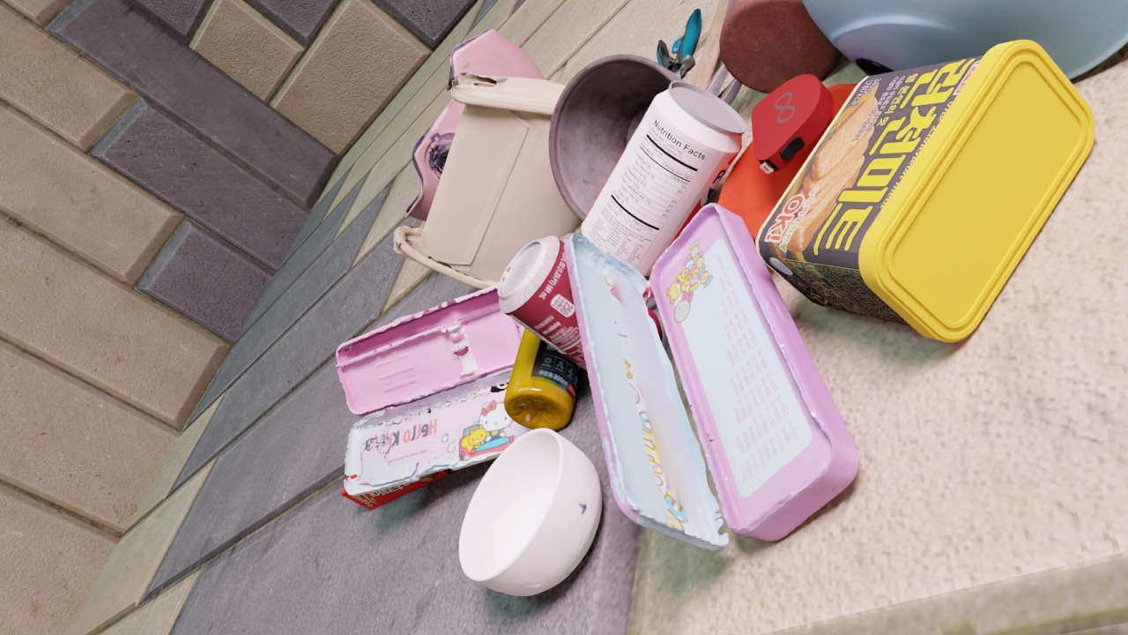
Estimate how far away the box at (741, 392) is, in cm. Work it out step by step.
Edge pixels: (673, 241), (807, 519)
True span ≈ 16.8 cm
Apparent span = sqrt((807 - 673)^2 + (519 - 241)^2) = 309 px
Focal length ≈ 810 px
Depth = focal length * true span / apparent span = 810 * 16.8 / 309 = 44.0 cm
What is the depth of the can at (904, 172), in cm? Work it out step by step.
Edge pixels: (1023, 40), (846, 311)
True span ≈ 16.3 cm
Apparent span = sqrt((1023 - 846)^2 + (311 - 40)^2) = 324 px
Depth = focal length * true span / apparent span = 810 * 16.3 / 324 = 40.8 cm
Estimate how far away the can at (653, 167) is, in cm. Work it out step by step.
Edge pixels: (714, 94), (612, 254)
True span ≈ 13.9 cm
Apparent span = sqrt((714 - 612)^2 + (254 - 94)^2) = 190 px
Depth = focal length * true span / apparent span = 810 * 13.9 / 190 = 59.3 cm
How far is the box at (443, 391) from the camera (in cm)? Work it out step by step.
Edge pixels: (339, 379), (523, 329)
True span ≈ 16.9 cm
Apparent span = sqrt((523 - 339)^2 + (379 - 329)^2) = 191 px
Depth = focal length * true span / apparent span = 810 * 16.9 / 191 = 71.7 cm
